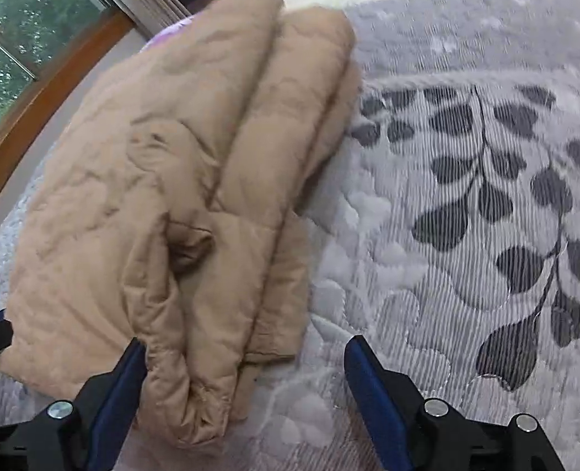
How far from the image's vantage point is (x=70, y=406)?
63 millimetres

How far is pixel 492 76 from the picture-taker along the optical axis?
0.541ft

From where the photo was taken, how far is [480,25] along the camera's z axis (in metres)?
0.19

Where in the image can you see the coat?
[165, 186]

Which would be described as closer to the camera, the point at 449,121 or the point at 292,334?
the point at 292,334

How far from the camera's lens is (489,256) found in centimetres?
12.0

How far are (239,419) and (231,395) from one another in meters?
0.02

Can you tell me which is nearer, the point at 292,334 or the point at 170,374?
the point at 170,374

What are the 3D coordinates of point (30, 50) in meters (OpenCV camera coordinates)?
(-1.252, -0.968, 1.114)

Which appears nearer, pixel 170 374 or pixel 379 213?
pixel 170 374

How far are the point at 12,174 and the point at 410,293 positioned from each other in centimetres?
158.7

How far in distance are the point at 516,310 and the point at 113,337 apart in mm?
156

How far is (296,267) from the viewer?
14.8 centimetres

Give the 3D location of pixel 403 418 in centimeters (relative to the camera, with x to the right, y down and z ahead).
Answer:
(3.0, 4.5, 7.3)

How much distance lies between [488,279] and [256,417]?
0.11m

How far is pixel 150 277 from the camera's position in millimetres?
113

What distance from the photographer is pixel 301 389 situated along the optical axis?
0.13 metres

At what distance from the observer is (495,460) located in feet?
0.19
